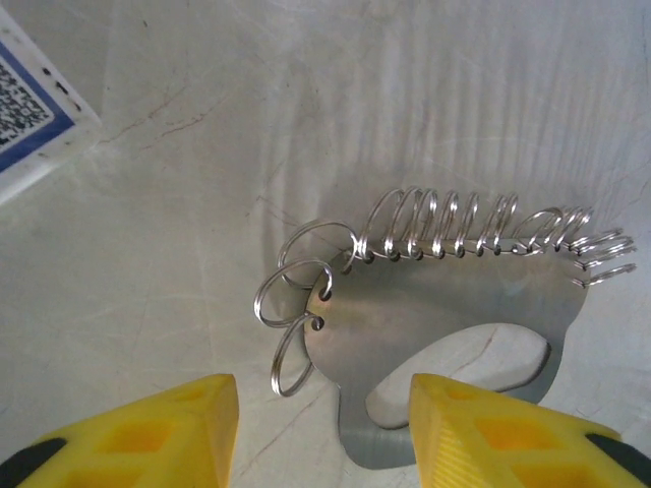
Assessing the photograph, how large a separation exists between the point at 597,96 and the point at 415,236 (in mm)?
126

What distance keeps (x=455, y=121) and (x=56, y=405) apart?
13.8 centimetres

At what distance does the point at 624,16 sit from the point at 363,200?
172 millimetres

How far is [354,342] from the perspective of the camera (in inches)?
4.85

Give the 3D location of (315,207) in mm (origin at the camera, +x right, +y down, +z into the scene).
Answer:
(-1, -10, 112)

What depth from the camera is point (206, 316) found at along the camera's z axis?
0.099 meters

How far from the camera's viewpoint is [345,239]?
11.8 centimetres

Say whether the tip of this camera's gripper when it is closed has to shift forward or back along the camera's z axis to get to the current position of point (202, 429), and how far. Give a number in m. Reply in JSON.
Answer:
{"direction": "back", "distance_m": 0.024}

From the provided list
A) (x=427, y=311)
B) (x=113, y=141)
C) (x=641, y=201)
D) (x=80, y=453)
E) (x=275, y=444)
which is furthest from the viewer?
(x=641, y=201)

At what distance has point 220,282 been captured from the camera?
0.100m

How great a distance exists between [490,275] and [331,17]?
10.5cm

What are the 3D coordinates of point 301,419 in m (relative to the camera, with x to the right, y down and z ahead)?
(-0.005, 0.051, 0.117)

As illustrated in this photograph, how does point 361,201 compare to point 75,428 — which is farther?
point 361,201

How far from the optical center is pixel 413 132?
0.417ft

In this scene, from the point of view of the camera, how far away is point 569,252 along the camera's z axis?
0.179 metres

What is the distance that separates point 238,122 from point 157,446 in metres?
0.073

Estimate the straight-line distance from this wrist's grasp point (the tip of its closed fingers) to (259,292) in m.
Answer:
0.031

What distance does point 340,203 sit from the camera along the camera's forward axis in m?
0.116

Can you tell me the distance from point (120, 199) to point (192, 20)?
0.044 meters

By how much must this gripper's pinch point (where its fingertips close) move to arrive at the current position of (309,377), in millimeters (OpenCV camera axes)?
(-4, 4, 24)

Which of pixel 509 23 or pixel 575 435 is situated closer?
pixel 575 435

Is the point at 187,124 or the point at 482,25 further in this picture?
the point at 482,25

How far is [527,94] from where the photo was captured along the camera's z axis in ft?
0.507

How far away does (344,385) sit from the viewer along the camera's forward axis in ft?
0.404

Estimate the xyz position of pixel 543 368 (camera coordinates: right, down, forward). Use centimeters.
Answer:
(10.1, 5.6, 17.9)

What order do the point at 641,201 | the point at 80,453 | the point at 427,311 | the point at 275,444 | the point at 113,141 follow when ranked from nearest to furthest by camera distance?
the point at 80,453 → the point at 113,141 → the point at 275,444 → the point at 427,311 → the point at 641,201

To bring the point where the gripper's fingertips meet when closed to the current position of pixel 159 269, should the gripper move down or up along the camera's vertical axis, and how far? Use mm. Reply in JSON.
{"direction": "up", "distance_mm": 29}
